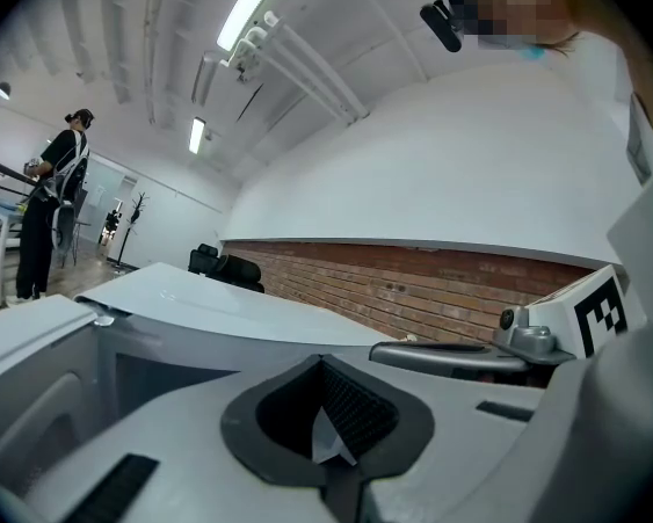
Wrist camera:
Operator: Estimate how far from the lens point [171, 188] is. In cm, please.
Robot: Roughly 319.8 centimeters.
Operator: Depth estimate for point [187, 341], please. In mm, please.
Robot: Close to 94 millimeters.
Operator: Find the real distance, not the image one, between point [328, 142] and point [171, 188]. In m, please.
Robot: It comes to 4.038 meters.
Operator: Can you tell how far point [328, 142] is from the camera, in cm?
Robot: 181.9 centimeters, roughly.
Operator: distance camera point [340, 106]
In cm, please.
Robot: It's about 145.0 centimeters away.
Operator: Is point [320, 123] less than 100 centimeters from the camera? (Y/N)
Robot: N
